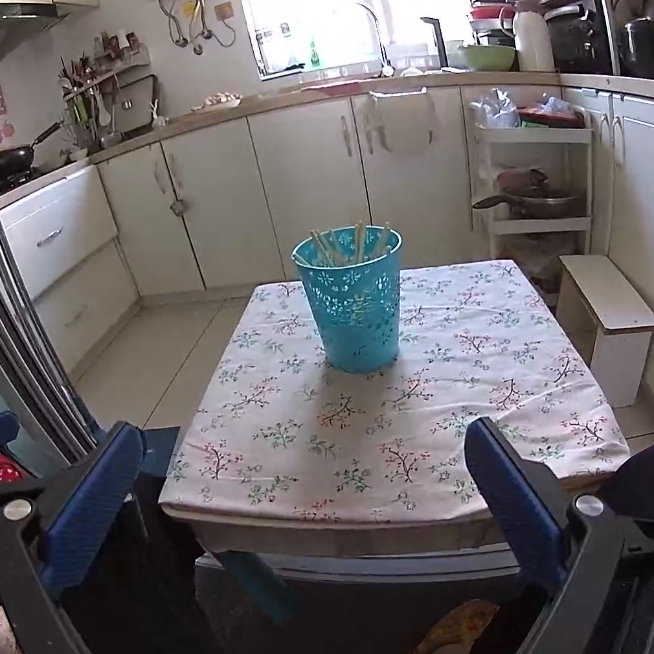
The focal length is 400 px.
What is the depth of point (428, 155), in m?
1.24
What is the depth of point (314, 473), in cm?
39.1
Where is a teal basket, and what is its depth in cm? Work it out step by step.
Pixel: (355, 302)
Edge pixels: (311, 308), (399, 300)
Span in pixels = sqrt((399 - 311)^2 + (308 - 300)^2) = 88 px
Actual span ≈ 10.9 cm
Depth = focal length * actual span / span in pixels = 400 * 10.9 / 88 = 49.5 cm
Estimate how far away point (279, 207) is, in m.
1.46
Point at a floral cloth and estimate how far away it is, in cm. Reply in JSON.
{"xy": [287, 436], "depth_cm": 44.6}
